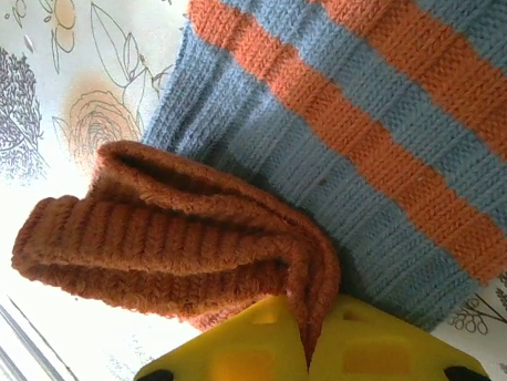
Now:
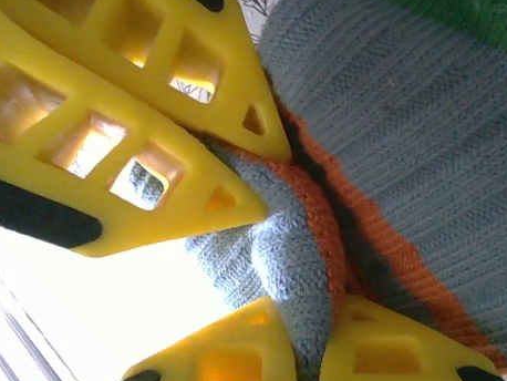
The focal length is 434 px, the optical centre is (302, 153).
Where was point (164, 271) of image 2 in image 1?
hidden
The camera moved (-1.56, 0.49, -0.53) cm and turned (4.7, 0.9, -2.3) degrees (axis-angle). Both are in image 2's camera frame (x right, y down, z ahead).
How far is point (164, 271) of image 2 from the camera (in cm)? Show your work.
Match in image 1: hidden, so can't triangulate
Depth by eye ≈ 14.6 cm
